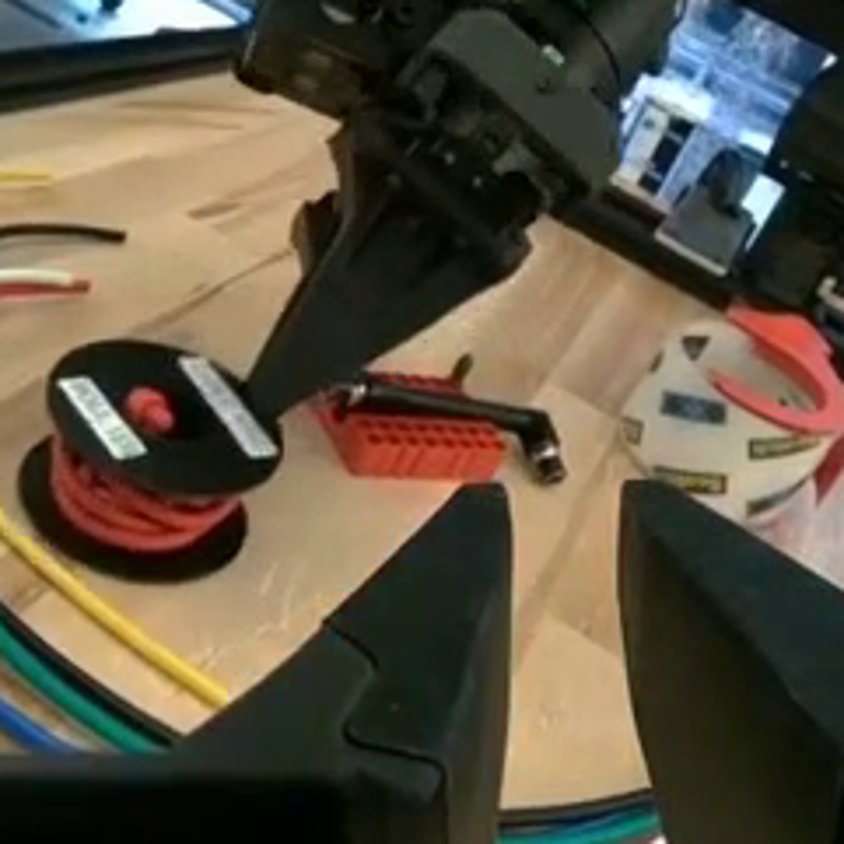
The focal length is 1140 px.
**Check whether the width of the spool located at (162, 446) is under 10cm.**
yes

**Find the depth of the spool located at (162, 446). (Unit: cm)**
approx. 29.8cm

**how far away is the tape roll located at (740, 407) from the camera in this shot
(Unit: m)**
approx. 0.454m

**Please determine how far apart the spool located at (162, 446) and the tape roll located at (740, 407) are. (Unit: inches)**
approx. 9.8in

